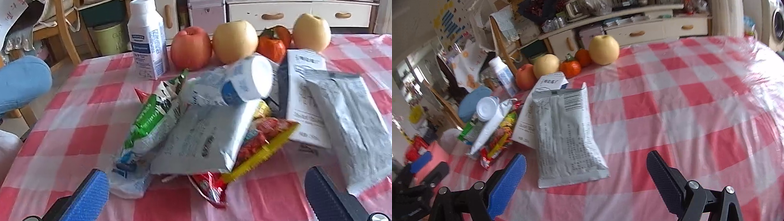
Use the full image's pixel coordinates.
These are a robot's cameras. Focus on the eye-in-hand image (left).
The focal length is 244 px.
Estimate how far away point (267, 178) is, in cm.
23.6
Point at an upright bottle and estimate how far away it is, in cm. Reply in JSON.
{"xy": [147, 38], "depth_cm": 37.0}
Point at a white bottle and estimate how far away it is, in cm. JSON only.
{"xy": [231, 86], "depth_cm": 20.5}
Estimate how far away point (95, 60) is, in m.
0.52
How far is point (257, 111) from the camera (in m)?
0.24
